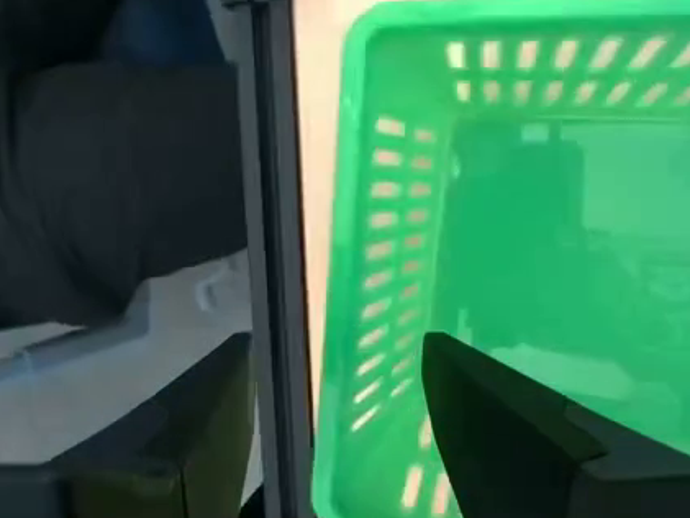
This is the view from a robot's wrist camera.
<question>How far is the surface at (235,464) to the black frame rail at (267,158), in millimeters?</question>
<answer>106 mm</answer>
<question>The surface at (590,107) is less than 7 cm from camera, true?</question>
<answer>No</answer>
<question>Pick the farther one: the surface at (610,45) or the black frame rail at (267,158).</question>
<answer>The black frame rail at (267,158)</answer>
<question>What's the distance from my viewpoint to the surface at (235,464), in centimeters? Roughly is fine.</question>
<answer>8 cm</answer>
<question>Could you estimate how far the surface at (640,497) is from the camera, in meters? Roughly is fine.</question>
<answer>0.05 m</answer>
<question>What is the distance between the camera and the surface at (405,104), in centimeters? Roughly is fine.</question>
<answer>12 cm</answer>
